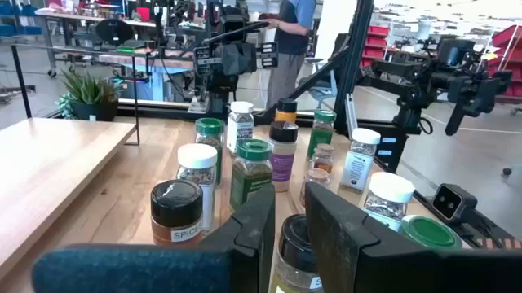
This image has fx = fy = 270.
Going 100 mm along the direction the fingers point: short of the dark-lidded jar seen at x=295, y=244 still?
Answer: No.
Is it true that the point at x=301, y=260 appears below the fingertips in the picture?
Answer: Yes.
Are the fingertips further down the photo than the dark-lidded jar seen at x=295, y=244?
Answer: No.
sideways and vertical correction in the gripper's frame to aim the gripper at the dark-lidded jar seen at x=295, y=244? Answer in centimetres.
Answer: Right by 1.3 cm; down by 7.3 cm.
